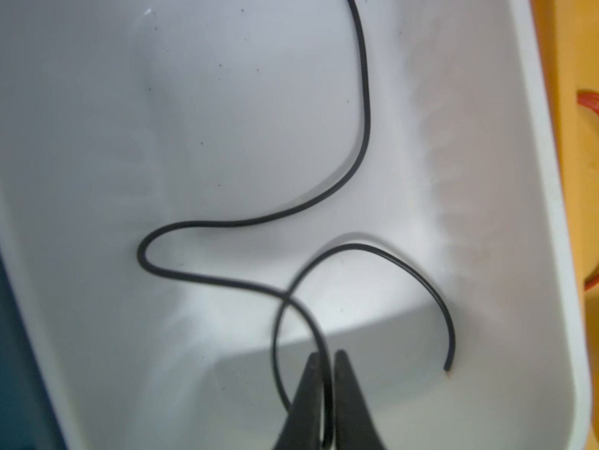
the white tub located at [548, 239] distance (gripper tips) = 8.6 centimetres
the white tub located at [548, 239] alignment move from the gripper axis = 7.2 centimetres to the right, 4.6 centimetres up
